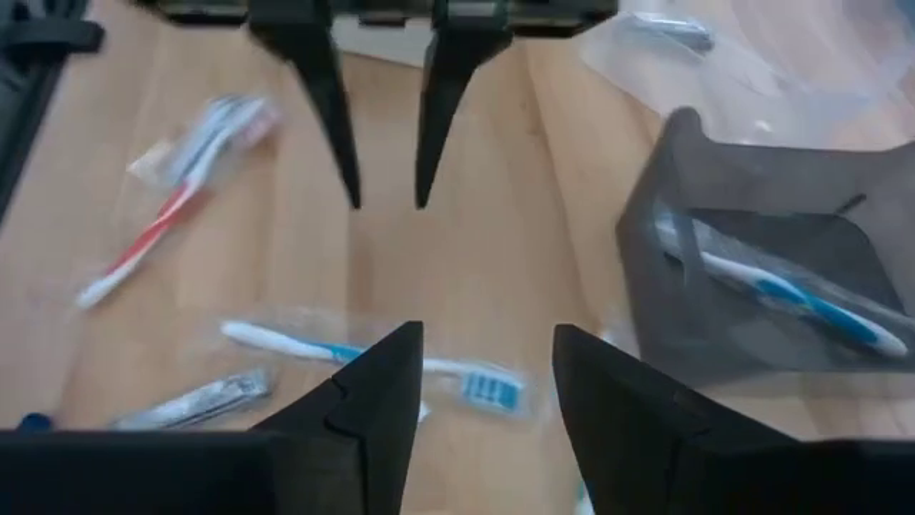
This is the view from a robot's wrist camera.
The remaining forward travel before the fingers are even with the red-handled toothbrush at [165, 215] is 16.4 cm.
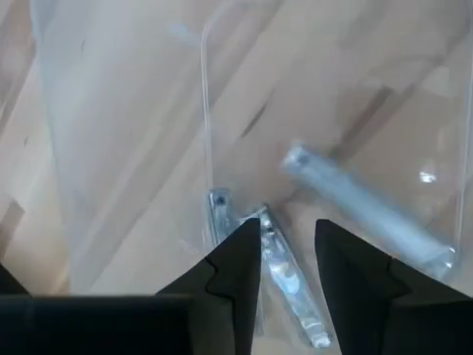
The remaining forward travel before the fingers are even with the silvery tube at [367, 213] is 3.7 cm.
